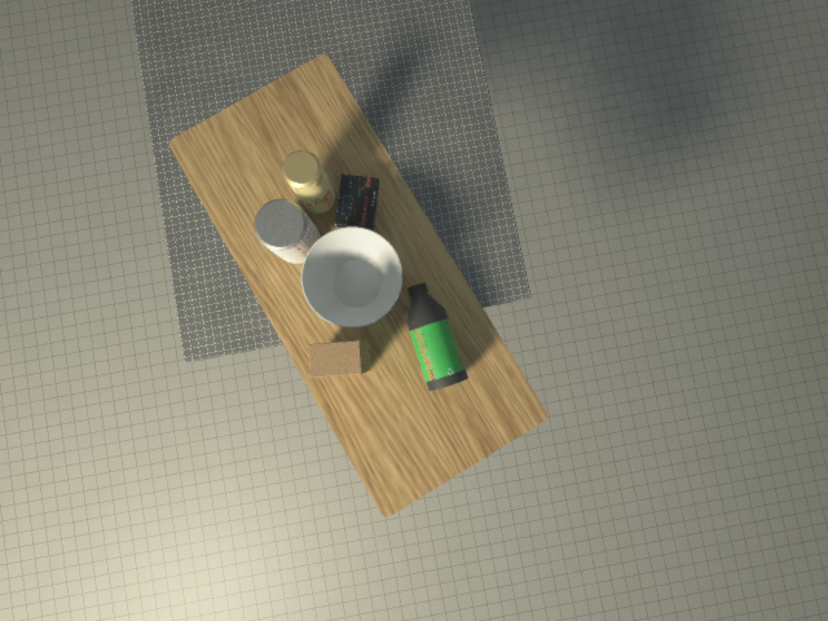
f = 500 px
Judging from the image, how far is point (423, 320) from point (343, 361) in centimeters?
14.5
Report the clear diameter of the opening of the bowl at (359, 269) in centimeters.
14.4
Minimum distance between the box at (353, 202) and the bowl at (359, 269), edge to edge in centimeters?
3.4
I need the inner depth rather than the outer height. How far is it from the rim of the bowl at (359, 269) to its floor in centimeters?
6.9
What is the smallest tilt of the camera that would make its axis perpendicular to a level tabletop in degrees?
5
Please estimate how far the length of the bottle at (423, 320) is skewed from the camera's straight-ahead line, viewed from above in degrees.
19
